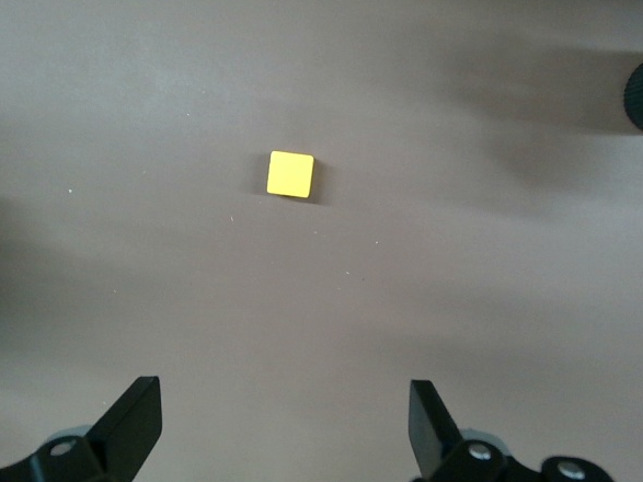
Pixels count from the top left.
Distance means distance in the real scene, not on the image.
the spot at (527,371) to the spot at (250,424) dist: 395 mm
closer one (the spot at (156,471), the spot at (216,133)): the spot at (216,133)
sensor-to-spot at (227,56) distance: 526 mm
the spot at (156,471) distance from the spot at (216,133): 504 mm
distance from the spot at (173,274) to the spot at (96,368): 186 mm
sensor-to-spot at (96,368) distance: 604 mm
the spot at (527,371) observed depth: 582 mm
